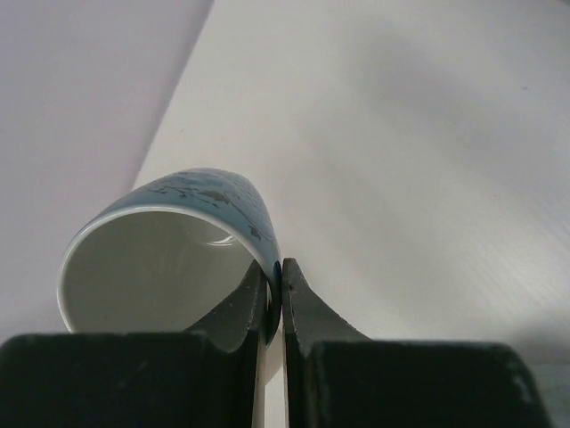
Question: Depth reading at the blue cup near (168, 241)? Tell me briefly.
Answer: It's 18.0 cm away.

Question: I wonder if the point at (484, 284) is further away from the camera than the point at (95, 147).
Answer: No.

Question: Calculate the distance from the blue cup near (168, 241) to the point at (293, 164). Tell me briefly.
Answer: About 19.0 cm apart.

